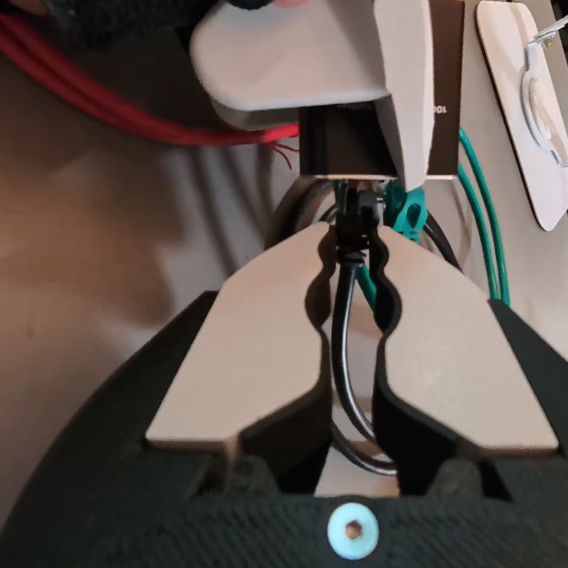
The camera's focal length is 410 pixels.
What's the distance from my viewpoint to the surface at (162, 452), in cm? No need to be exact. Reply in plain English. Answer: Relative to the camera, the surface at (162, 452) sits at a depth of 7 centimetres.
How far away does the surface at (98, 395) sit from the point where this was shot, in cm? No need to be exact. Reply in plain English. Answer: The surface at (98, 395) sits 8 centimetres from the camera.
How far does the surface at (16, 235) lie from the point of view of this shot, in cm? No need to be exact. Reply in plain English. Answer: The camera is separated from the surface at (16, 235) by 13 centimetres.
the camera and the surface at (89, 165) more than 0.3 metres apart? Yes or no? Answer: no
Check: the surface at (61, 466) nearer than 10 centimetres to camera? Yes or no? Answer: yes
